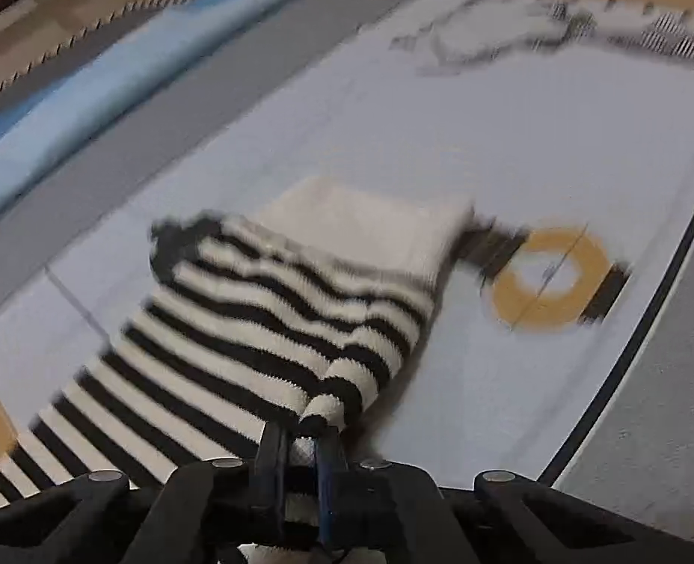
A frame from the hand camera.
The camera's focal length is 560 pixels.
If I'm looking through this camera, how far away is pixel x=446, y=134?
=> Maybe 30.7 cm.
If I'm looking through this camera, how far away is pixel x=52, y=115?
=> Maybe 55.0 cm.
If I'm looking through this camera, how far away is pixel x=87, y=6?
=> Maybe 93.5 cm.
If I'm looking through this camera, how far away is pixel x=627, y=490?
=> Maybe 14.5 cm.
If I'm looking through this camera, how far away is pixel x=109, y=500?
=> Maybe 7.6 cm.
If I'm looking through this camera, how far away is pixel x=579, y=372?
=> Maybe 18.0 cm.
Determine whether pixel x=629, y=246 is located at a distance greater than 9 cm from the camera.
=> yes
